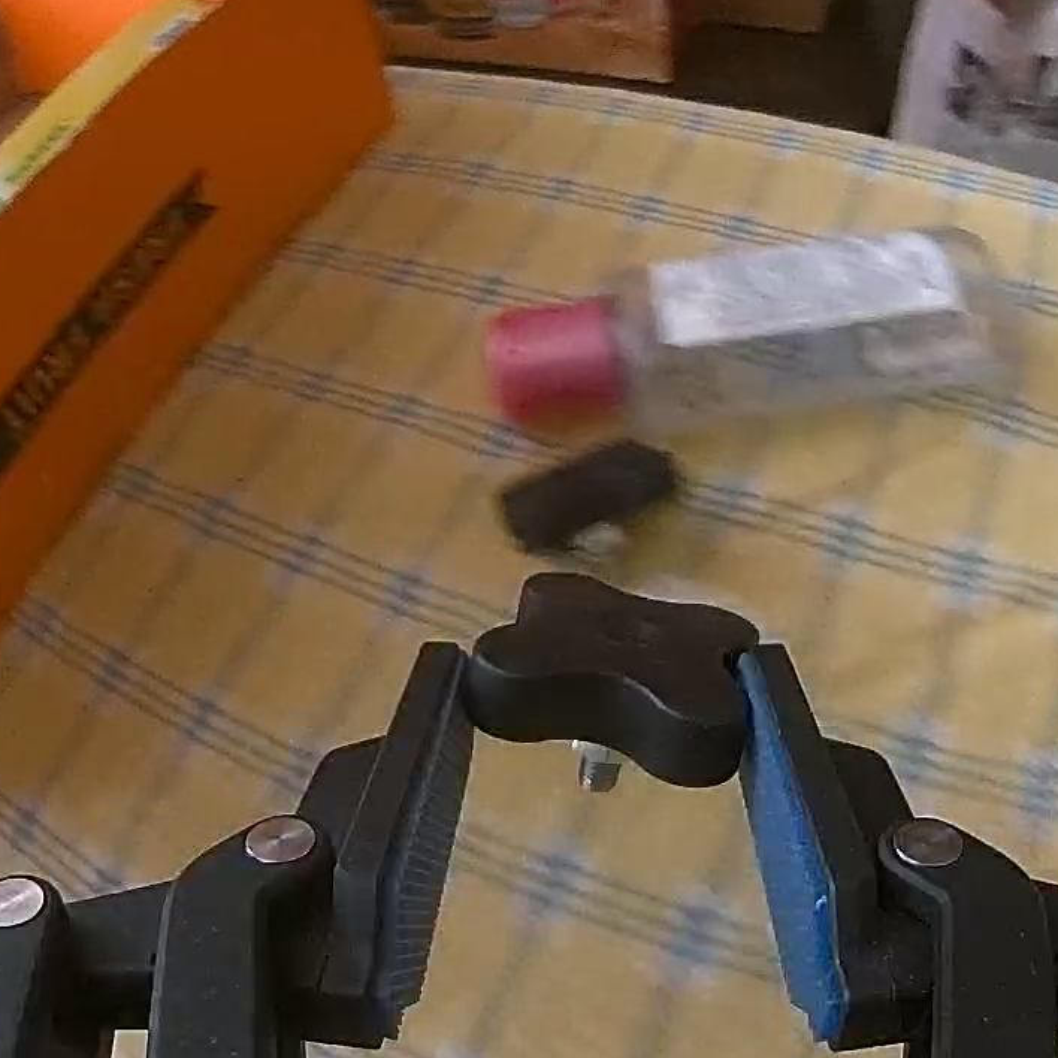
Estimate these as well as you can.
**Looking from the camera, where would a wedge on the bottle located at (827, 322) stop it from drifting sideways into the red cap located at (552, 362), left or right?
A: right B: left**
B

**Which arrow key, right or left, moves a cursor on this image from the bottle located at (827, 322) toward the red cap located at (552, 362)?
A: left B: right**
A

